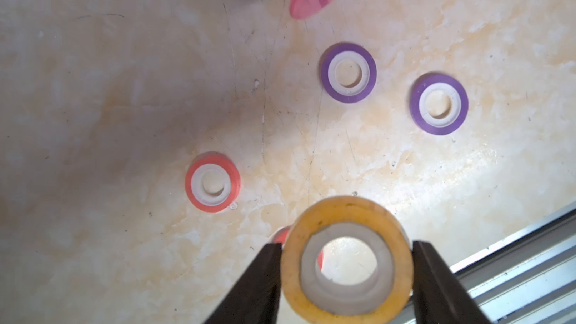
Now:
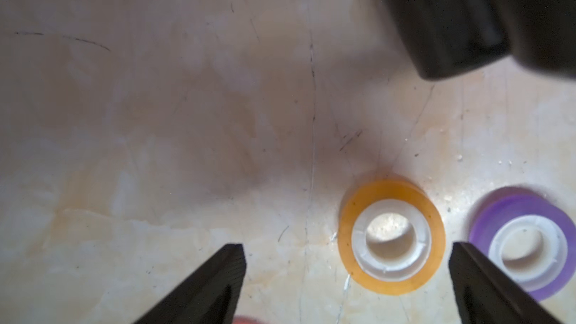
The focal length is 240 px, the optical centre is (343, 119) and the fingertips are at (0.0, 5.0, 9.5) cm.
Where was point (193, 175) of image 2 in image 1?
[172, 73]
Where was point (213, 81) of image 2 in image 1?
[175, 21]
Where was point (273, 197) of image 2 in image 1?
[215, 76]
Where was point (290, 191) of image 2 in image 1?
[223, 70]
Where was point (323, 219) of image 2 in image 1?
[244, 83]
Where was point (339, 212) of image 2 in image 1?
[251, 77]
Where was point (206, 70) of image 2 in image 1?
[171, 16]
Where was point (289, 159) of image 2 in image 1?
[220, 53]
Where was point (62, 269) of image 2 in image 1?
[107, 143]
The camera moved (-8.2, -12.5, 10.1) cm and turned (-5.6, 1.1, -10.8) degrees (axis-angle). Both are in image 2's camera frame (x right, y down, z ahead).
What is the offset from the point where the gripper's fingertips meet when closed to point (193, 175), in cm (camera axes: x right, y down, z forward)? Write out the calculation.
Same point in image 1: (172, 73)
Lens distortion: small
Without the rotation = (172, 73) rotated by (5.6, -1.1, 10.8) degrees = (174, 14)
Disparity in y = 14 - 175 = -161 px
Pixels from centre = 14 - 119 = -105 px
Depth = (focal length · move down - pixels from centre · move ahead) / disparity = (240 · (-12.5) - (-105) · 10.1) / (-161) = (-3000 - (-1060.5)) / (-161) = -1939.5 / (-161) = 12.0 cm
Right of the camera ≈ -7.5 cm
Down from the camera ≈ 2.6 cm
From the fingertips = (right, down, depth) - fingertips = (-7.5, 2.6, 12.0) - (0.0, 5.0, 9.5) = (-7.5, -2.4, 2.5) cm
Between the fingers? no
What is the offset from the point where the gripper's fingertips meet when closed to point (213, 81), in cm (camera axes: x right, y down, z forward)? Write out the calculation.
Same point in image 1: (175, 21)
Lens distortion: small
Without the rotation = (175, 21) rotated by (5.6, -1.1, 10.8) degrees = (184, -42)
Disparity in y = -42 - 81 = -123 px
Pixels from centre = -42 - 119 = -161 px
Depth = (focal length · move down - pixels from centre · move ahead) / disparity = (240 · (-12.5) - (-161) · 10.1) / (-123) = (-3000 - (-1626.1)) / (-123) = -1373.9 / (-123) = 11.2 cm
Right of the camera ≈ -6.1 cm
Down from the camera ≈ -1.6 cm
From the fingertips = (right, down, depth) - fingertips = (-6.1, -1.6, 11.2) - (0.0, 5.0, 9.5) = (-6.1, -6.6, 1.7) cm
Between the fingers? no
